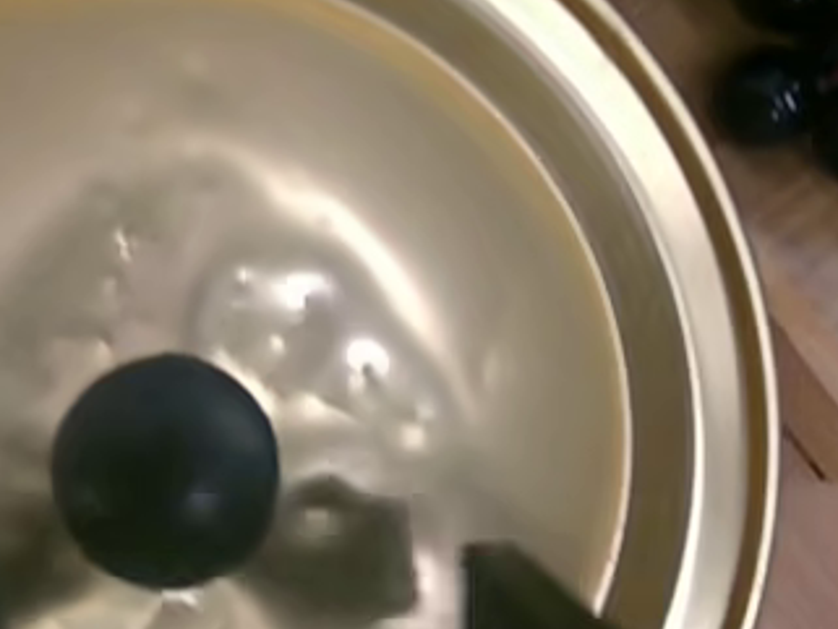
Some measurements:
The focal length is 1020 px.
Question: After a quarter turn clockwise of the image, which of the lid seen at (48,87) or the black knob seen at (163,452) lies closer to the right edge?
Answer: the lid

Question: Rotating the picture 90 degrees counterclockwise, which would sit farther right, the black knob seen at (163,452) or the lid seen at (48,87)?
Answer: the black knob

